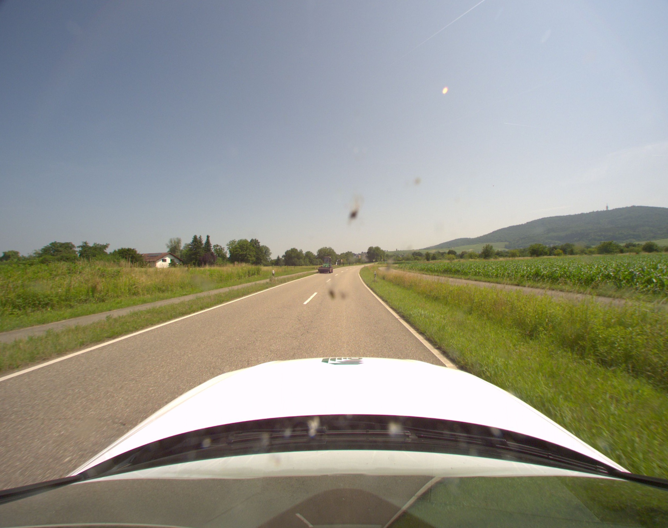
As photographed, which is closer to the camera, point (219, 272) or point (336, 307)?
point (336, 307)

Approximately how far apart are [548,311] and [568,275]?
11.4 m

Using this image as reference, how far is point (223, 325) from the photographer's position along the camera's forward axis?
6.32 meters

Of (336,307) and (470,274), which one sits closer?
(336,307)

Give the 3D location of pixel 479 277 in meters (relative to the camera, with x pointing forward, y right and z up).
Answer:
(18.21, 10.27, -1.05)

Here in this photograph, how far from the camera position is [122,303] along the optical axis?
1097cm

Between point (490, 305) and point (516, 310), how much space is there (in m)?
1.16

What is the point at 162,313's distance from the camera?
743 cm

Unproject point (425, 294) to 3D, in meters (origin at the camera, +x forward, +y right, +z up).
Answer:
(10.54, 3.65, -1.34)

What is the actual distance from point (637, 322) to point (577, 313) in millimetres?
677

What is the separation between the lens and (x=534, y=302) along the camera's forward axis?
504cm

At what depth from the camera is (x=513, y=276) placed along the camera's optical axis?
56.1 ft

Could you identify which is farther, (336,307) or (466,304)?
(336,307)

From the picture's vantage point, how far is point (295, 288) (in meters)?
16.0

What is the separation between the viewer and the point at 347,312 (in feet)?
26.7

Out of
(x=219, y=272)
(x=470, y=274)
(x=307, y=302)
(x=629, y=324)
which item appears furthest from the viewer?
(x=219, y=272)

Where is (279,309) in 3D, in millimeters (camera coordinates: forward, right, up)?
(8680, -2056, -1600)

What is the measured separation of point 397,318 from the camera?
7.11 metres

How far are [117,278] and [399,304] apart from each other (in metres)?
14.2

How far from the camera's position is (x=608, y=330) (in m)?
3.76

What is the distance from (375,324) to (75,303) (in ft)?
38.9

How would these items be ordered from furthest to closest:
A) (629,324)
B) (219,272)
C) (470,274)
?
(219,272)
(470,274)
(629,324)

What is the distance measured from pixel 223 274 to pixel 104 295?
11730mm
